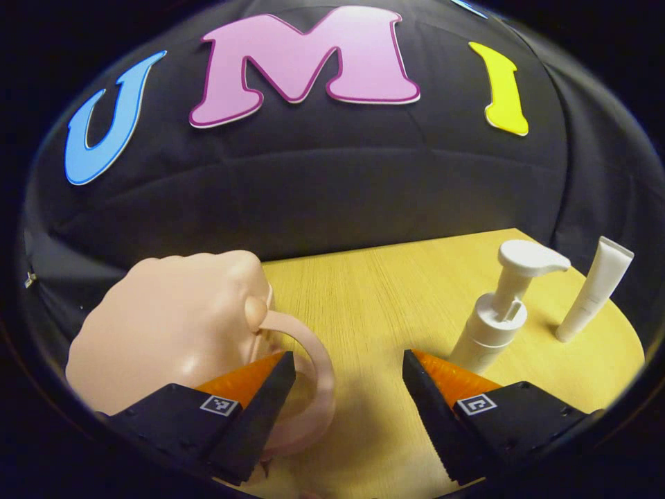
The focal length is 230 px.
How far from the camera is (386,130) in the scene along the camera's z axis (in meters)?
0.313

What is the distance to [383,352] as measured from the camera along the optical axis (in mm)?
244

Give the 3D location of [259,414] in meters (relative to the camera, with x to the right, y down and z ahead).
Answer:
(-0.034, 0.079, 0.067)

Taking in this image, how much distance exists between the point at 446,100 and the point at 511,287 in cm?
38.7

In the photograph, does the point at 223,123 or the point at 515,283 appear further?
the point at 223,123

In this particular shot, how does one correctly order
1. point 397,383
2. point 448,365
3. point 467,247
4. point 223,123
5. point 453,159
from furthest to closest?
point 467,247
point 453,159
point 223,123
point 397,383
point 448,365

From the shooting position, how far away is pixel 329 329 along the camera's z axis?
0.959ft

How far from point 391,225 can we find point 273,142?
28.6cm

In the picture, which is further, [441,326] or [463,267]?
[463,267]

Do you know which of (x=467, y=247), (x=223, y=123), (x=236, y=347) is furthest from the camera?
(x=467, y=247)

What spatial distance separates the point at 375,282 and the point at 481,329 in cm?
23.9

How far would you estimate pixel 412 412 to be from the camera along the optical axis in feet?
0.527

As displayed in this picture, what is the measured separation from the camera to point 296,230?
424mm

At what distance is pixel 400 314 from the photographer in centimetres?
29.9

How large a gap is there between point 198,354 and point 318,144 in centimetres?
34.1

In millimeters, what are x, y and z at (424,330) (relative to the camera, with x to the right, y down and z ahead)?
(122, 123, 265)

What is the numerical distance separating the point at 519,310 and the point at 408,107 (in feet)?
1.205

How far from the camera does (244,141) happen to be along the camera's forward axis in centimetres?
29.4

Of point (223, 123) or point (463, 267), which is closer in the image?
point (223, 123)

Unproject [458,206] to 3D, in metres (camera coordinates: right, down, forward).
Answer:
(0.270, -0.109, 0.422)

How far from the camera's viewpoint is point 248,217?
38.7cm

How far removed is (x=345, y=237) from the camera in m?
0.451

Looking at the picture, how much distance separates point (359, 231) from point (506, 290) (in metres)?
0.336
